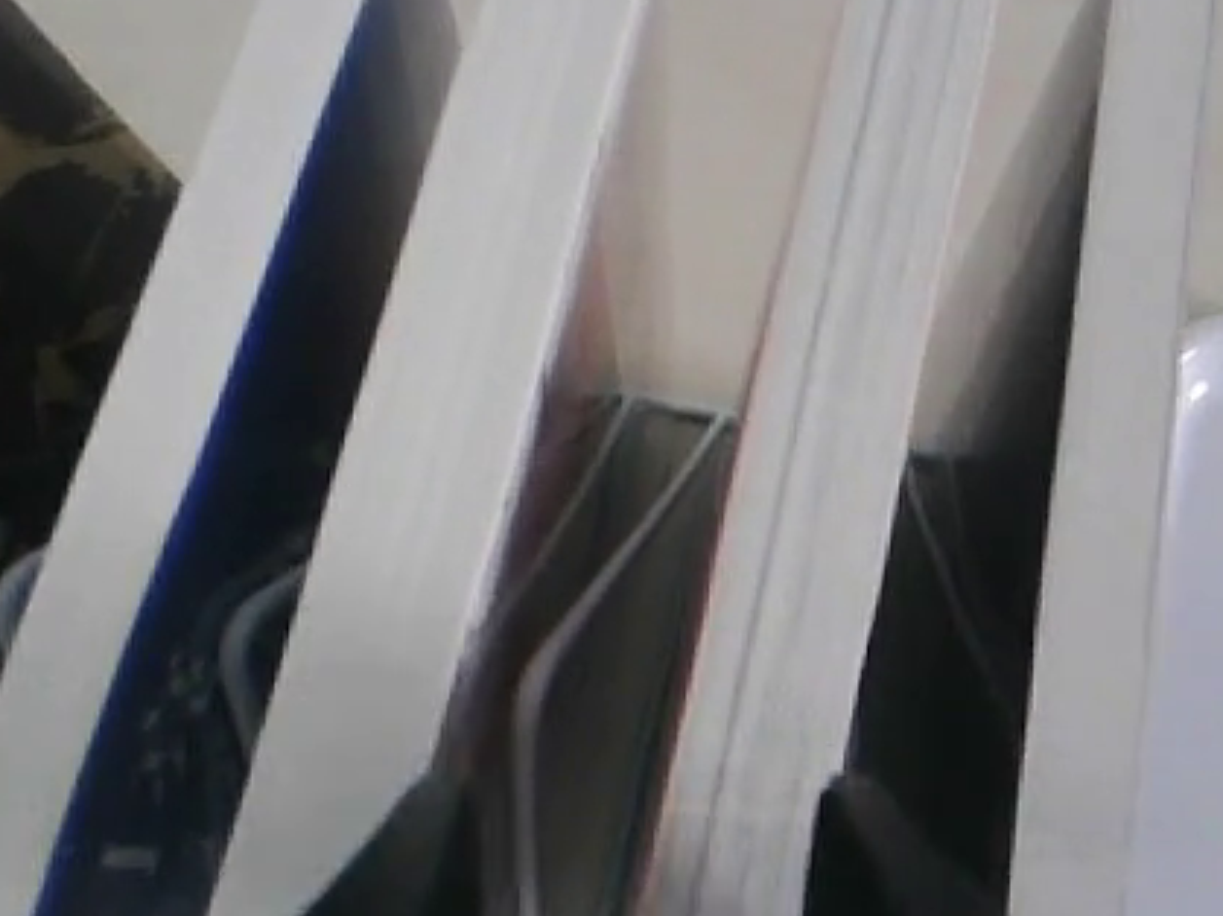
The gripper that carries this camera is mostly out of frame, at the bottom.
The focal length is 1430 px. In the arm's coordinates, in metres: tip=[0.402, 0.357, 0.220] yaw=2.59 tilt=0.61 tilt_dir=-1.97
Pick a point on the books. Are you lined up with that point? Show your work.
Books: pixel (853, 444)
Spot straight below the gripper: (658, 882)
Offset right in the picture ≈ 0.018 m
Offset up in the picture ≈ 0.042 m
Picture right, in the arm's axes = (cos(yaw), sin(yaw)) = (cos(2.59), sin(2.59)) = (-0.852, 0.524)
Picture up, in the arm's axes = (-sin(yaw), cos(yaw)) = (-0.524, -0.852)
Move = offset right × picture right + offset up × picture up = 0.018 × (-0.852, 0.524) + 0.042 × (-0.524, -0.852) = (-0.037, -0.026) m
Goal = tip + move = (0.402, 0.357) + (-0.037, -0.026) = (0.365, 0.331) m
Length of the move = √((-0.037)² + (-0.026)²) = 0.045 m
Lined up (within 0.02 m)? 0.045 ≥ 0.02, so no
